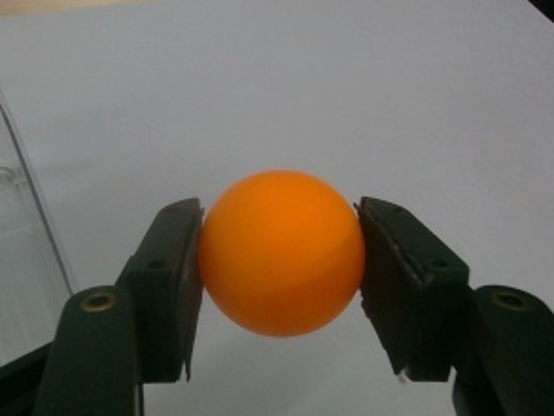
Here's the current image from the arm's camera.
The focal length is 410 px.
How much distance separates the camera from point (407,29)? 393 millimeters.
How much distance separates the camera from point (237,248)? 79 millimeters.
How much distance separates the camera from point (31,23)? 257 millimeters.
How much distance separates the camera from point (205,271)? 87 millimeters.
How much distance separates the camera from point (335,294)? 82 millimeters.
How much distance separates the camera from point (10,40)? 245 millimeters.
